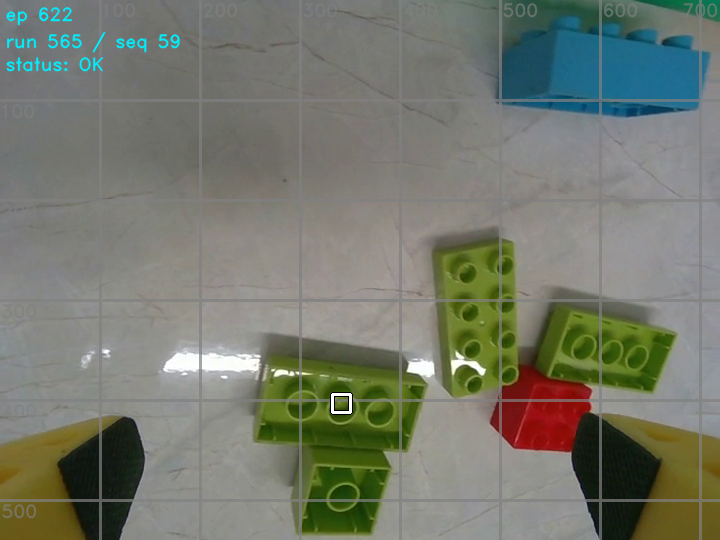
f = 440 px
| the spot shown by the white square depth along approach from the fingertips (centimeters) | 6.6 |
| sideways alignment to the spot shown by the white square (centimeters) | left 0.5 |
